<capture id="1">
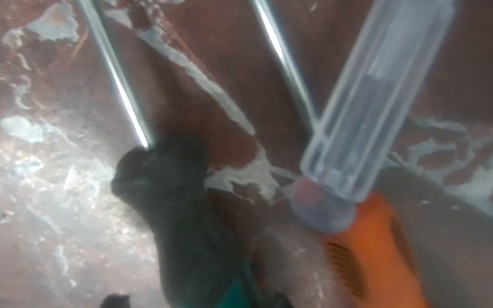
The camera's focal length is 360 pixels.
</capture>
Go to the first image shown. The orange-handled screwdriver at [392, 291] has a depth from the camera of eleven centimetres.
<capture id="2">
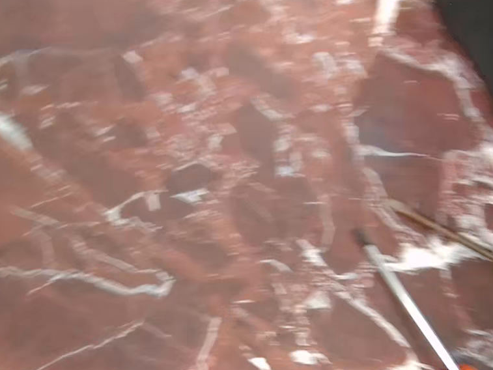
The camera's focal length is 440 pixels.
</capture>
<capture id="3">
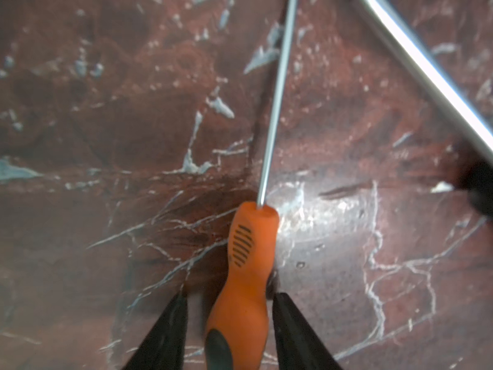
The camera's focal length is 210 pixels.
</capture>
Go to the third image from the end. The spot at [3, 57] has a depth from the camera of nine centimetres.
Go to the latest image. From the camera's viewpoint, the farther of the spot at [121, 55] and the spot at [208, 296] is the spot at [208, 296].
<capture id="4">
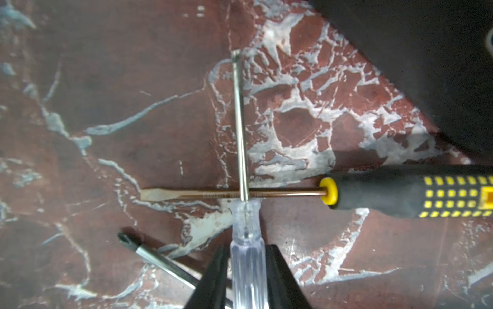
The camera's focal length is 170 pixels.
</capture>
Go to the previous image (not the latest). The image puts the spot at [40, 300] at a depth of eight centimetres.
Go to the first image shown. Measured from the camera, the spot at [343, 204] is nine centimetres away.
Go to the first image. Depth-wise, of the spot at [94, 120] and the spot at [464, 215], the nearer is the spot at [94, 120].
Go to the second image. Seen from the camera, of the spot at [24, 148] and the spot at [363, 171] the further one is the spot at [363, 171].
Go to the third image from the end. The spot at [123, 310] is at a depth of twenty-one centimetres.
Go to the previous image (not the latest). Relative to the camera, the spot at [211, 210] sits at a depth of eight centimetres.
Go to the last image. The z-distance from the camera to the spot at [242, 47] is nine centimetres.
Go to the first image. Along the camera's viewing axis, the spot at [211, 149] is eleven centimetres out.
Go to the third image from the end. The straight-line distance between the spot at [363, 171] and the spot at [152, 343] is seventeen centimetres.
